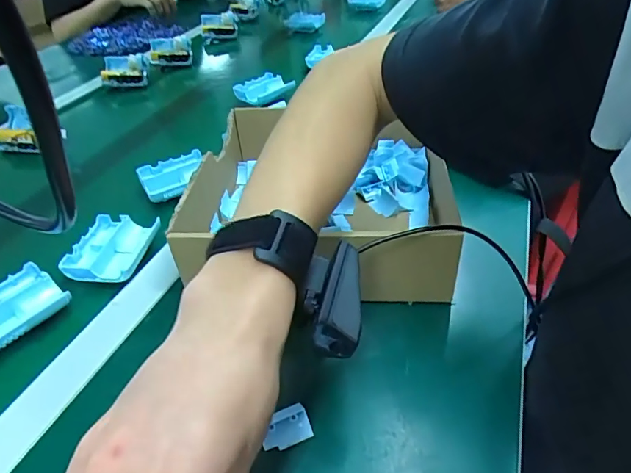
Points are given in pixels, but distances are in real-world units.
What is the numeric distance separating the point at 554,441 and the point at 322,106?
0.805 ft

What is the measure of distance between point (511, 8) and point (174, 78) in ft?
2.576

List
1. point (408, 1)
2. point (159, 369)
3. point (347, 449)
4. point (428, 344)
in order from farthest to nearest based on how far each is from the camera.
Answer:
point (408, 1)
point (428, 344)
point (347, 449)
point (159, 369)

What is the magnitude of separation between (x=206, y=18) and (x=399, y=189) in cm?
75.9

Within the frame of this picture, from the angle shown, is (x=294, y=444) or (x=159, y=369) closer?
(x=159, y=369)

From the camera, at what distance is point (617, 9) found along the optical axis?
7.79 inches

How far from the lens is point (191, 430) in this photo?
0.594ft

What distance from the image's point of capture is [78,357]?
36.1cm

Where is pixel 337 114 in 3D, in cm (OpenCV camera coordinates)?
(1.5, -8.4, 31.2)

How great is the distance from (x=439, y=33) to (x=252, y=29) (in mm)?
945

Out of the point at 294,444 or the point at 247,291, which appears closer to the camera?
the point at 247,291

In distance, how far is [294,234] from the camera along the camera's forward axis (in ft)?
0.804

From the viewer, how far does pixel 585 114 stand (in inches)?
9.33

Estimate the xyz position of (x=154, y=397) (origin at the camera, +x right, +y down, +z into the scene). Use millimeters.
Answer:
(-67, 67, 189)

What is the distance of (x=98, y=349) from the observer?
365mm

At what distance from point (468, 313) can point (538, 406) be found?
0.328 feet

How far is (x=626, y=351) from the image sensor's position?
0.212 meters

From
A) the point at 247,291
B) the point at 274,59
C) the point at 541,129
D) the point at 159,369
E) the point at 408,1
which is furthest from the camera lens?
the point at 408,1

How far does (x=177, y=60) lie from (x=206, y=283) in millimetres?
762

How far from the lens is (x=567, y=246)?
49.7 cm

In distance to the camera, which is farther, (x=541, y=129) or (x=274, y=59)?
(x=274, y=59)

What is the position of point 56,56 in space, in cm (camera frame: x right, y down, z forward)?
(-59.2, -41.3, 104.8)

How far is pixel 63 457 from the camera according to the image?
0.306m
